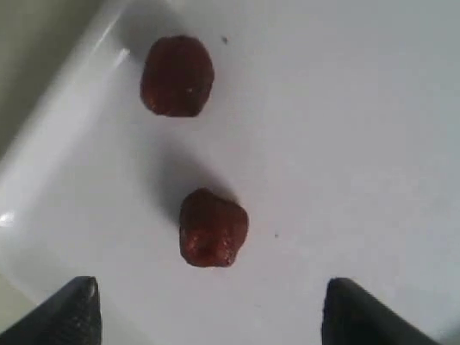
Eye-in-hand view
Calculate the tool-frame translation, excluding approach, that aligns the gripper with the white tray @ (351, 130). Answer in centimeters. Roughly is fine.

5 right, 4 up

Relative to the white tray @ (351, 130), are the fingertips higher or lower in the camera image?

lower

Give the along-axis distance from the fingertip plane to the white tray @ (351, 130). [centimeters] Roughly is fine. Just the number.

5

